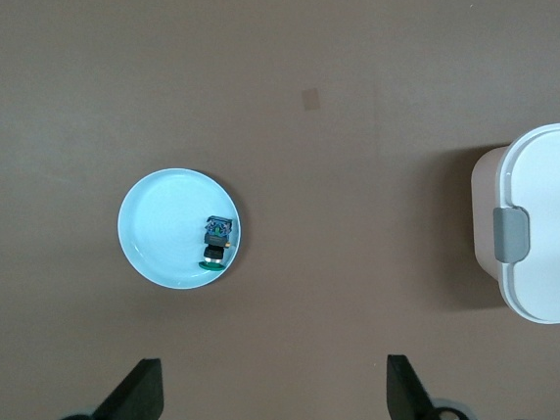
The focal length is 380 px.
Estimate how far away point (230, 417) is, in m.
0.63
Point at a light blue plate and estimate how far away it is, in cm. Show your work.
Position in the image: (165, 210)
Edge pixels: (178, 168), (178, 288)
Span in pixels = 288 - 168 = 120 px
Real span ≈ 18.3 cm
Depth = focal length × real span / span in pixels = 380 × 18.3 / 120 = 58.0 cm
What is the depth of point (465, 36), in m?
0.54
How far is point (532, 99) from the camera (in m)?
0.56
